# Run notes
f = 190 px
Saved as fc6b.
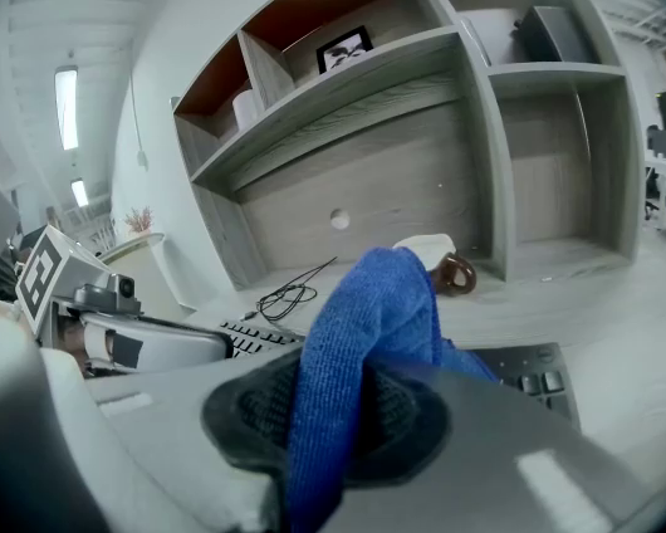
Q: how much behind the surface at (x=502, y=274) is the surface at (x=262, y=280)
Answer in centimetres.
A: ~32.0 cm.
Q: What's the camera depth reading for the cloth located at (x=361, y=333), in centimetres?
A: ~8.1 cm.
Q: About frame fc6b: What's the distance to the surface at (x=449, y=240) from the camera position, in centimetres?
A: ~24.8 cm.
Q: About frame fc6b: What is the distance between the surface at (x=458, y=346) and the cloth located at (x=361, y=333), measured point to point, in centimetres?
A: ~15.6 cm.
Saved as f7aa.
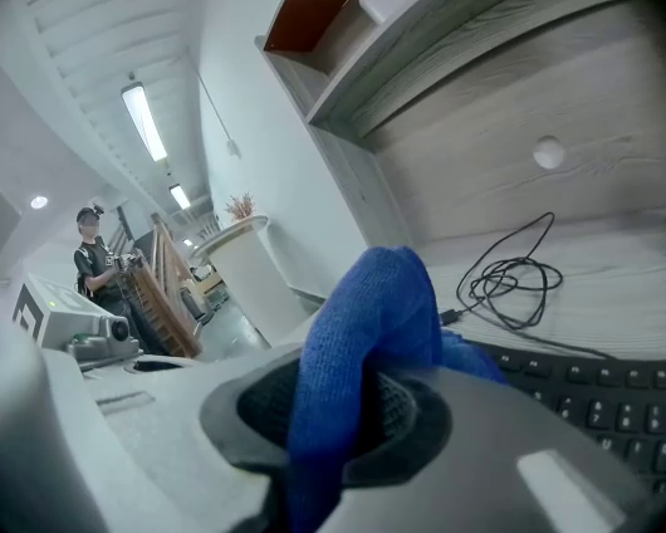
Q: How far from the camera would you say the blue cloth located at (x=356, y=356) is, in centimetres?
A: ~7.8 cm.
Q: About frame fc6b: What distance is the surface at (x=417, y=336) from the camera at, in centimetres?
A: ~10.3 cm.
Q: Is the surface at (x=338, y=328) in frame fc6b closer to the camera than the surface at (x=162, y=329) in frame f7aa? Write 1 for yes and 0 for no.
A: 1
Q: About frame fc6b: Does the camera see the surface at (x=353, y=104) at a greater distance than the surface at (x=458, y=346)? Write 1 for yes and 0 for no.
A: 1
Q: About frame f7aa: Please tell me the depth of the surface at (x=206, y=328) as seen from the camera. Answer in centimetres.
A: ~256.9 cm.
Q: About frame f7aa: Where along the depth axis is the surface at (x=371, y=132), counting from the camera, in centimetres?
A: ~35.2 cm.
